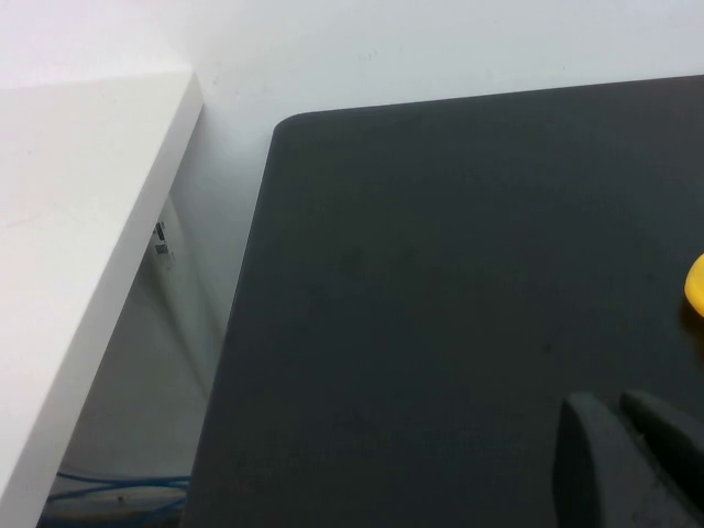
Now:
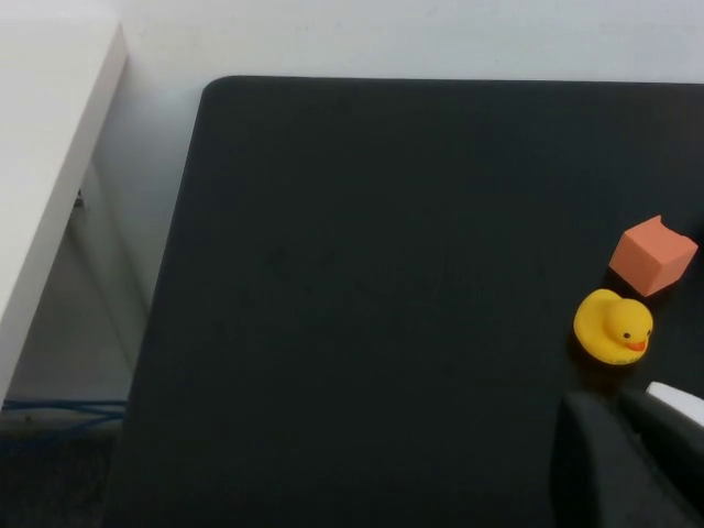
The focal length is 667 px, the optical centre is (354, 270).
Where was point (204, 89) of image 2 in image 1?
[274, 128]
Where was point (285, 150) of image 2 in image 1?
[356, 169]
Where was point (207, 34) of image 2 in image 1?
[275, 74]
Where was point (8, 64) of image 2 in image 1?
[93, 119]
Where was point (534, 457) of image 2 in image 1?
hidden
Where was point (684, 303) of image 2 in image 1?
out of view
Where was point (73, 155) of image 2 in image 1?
[153, 186]
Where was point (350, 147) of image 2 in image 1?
[421, 161]
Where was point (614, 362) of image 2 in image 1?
out of view
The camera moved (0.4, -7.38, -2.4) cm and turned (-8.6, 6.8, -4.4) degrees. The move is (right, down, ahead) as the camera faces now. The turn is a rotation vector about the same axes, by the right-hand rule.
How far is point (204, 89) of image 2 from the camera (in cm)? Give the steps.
Same point in image 1: (274, 128)
Lens distortion: small
With the camera's turn undone = (274, 128) rotated by (8.6, -6.8, 4.4) degrees = (202, 5)
Shift in y = 5 − 89 = -84 px
Pixels from centre = 5 − 270 = -265 px
Depth = (focal length × move down − pixels from centre × move ahead) ÷ shift = (667 × (-7.38) − (-265) × (-2.4)) ÷ (-84) = (-4922.46 − 636) ÷ (-84) = -5558.46 ÷ (-84) = 66.2 cm
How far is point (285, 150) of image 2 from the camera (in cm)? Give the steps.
Same point in image 1: (356, 169)
Lens distortion: small
With the camera's turn undone = (356, 169) rotated by (8.6, -6.8, 4.4) degrees = (287, 60)
Shift in y = 60 − 150 = -90 px
Pixels from centre = 60 − 270 = -210 px
Depth = (focal length × move down − pixels from centre × move ahead) ÷ shift = (667 × (-7.38) − (-210) × (-2.4)) ÷ (-90) = (-4922.46 − 504) ÷ (-90) = -5426.46 ÷ (-90) = 60.3 cm
